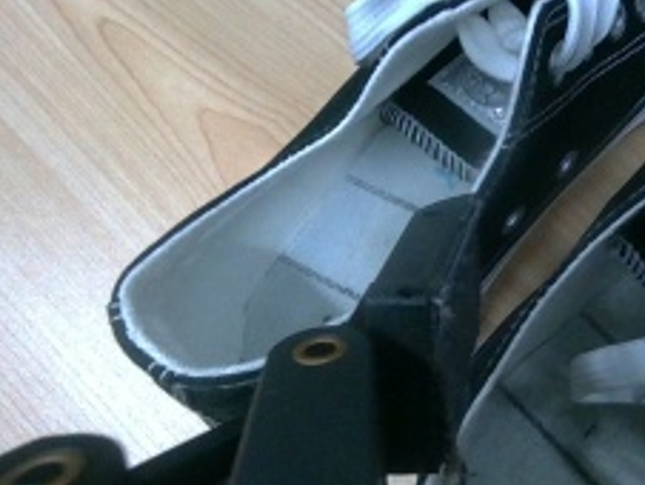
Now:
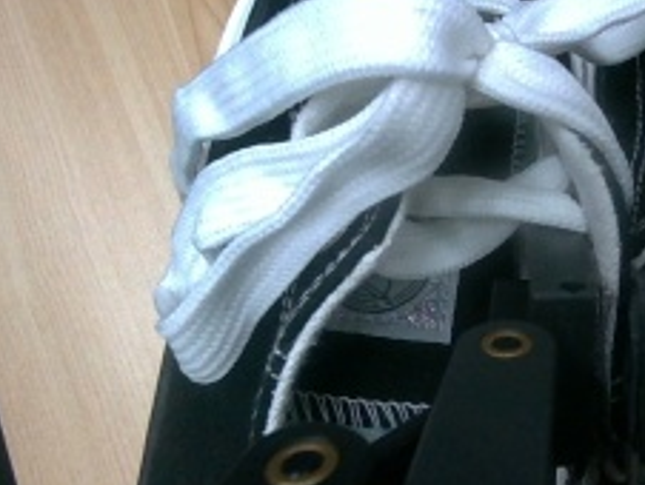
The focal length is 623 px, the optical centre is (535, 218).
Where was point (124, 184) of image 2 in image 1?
[21, 192]
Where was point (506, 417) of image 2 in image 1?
on the gripper
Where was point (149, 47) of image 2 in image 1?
[0, 31]
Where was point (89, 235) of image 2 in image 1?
out of view
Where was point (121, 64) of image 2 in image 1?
out of view
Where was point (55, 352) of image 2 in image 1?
out of view
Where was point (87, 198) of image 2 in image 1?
out of view
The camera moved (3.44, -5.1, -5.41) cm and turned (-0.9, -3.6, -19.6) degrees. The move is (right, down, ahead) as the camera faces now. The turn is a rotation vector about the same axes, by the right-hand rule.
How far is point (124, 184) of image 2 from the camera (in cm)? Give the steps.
Match in image 1: (21, 192)
Lens distortion: too large to triangulate
Estimated depth ≈ 26.6 cm
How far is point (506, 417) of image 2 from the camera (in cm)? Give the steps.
Match in image 1: it moves with the camera, so can't triangulate
Estimated depth ≈ 6.1 cm
